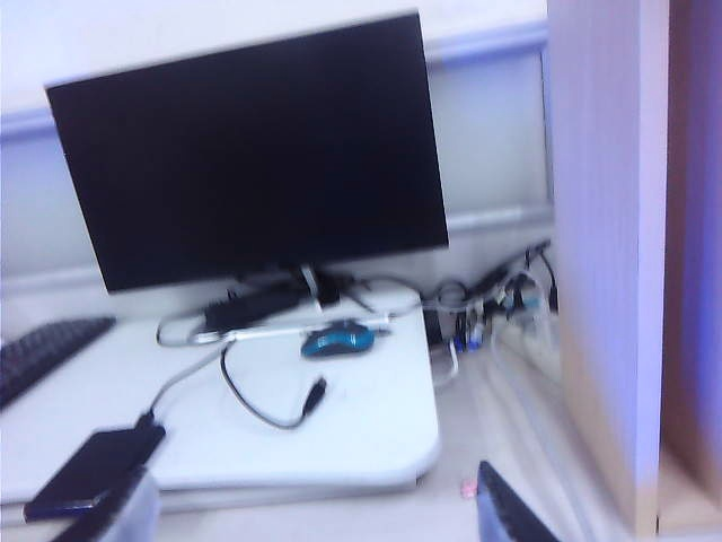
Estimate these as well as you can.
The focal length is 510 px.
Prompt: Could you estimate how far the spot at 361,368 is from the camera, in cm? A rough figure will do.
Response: around 61 centimetres

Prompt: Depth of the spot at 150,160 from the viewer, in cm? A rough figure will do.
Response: around 75 centimetres

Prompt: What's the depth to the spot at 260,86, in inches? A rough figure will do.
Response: around 28 inches

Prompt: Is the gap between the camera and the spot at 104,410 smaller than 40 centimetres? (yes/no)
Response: no

